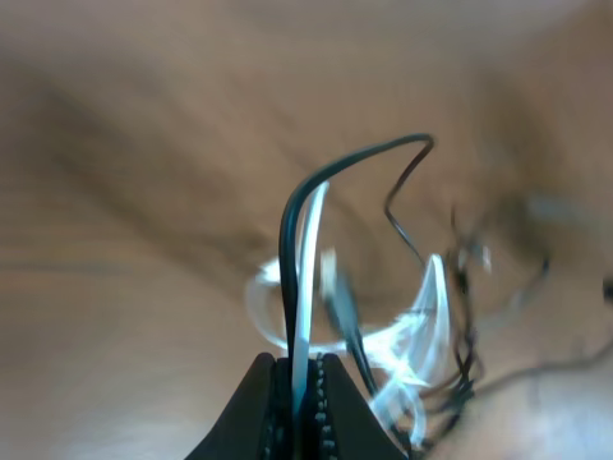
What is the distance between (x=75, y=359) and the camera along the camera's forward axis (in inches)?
9.28

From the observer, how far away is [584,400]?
17.15 inches

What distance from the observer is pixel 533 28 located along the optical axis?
1.891 ft

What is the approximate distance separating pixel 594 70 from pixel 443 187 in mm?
423

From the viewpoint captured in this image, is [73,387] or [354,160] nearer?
[73,387]

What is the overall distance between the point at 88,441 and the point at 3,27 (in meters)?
0.261

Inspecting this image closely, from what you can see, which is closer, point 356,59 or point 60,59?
point 60,59

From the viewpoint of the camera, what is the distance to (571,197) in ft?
1.693

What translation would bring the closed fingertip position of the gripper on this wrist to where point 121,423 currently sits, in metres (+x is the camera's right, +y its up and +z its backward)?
(-0.105, -0.079, -0.144)

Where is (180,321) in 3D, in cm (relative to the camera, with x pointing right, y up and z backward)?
(-8.2, -5.9, -26.8)

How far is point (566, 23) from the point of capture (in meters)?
0.628

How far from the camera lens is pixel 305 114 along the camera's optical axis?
1.169 feet

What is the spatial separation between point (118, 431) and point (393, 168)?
0.300m

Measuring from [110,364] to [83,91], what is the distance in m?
0.179

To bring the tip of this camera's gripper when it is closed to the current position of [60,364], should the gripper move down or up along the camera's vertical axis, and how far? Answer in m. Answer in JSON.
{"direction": "down", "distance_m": 0.043}

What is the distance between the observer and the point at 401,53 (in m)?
0.434

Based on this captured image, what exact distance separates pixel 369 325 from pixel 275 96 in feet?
0.667

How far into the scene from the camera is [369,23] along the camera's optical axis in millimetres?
422

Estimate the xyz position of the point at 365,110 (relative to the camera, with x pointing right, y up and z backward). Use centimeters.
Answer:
(5.5, 11.2, -39.0)

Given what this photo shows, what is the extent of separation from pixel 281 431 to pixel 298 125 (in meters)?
0.299

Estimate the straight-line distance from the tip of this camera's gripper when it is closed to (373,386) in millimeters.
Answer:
250

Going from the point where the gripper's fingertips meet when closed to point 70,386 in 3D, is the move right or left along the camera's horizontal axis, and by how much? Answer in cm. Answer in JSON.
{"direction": "left", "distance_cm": 13.1}

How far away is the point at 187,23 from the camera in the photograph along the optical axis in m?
0.324

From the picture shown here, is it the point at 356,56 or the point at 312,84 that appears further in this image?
the point at 356,56

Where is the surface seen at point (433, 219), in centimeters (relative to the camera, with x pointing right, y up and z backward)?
(12.0, 1.0, -39.6)

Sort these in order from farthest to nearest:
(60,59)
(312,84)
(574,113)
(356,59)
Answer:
1. (574,113)
2. (356,59)
3. (312,84)
4. (60,59)

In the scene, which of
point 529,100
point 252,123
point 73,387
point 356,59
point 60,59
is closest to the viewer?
point 73,387
